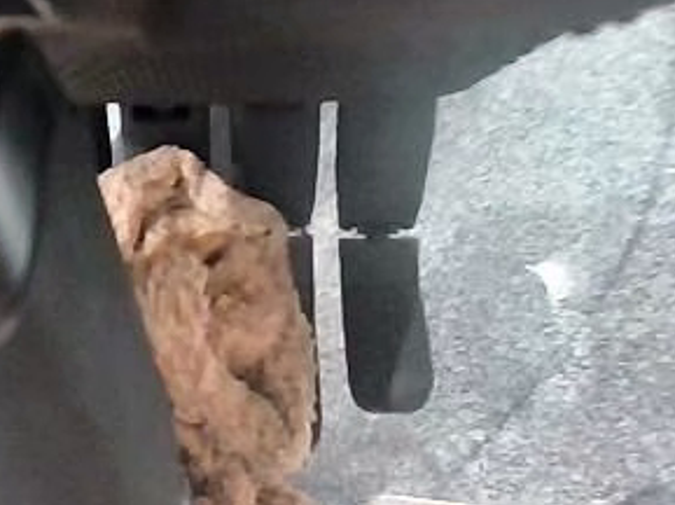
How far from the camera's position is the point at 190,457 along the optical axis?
0.10m

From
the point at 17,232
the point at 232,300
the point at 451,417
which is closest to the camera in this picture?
the point at 17,232

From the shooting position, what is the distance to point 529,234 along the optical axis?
2.223 feet

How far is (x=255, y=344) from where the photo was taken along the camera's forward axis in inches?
4.09

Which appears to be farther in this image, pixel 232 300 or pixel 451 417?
pixel 451 417

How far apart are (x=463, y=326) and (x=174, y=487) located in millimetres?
630

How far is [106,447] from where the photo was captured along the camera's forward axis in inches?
2.57

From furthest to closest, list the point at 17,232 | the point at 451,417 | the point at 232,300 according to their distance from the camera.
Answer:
the point at 451,417
the point at 232,300
the point at 17,232

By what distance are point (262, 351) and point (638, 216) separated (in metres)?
0.60

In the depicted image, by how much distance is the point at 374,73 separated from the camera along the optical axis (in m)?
0.07

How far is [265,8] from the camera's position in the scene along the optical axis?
0.185 ft

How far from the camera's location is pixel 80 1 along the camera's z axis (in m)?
0.05

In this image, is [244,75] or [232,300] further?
[232,300]

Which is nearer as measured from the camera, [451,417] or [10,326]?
[10,326]

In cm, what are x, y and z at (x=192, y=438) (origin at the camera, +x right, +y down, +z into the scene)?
(-2.0, 2.6, 9.6)

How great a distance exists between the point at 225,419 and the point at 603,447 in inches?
24.01

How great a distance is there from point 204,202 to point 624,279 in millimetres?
603

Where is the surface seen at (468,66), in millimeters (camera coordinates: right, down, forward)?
(12, -17, 71)

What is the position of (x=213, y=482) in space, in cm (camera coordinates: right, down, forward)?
(-1.8, 3.3, 9.9)

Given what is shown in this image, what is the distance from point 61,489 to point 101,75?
0.131ft

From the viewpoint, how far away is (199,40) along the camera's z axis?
0.06 meters

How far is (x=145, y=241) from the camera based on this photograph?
0.320 feet
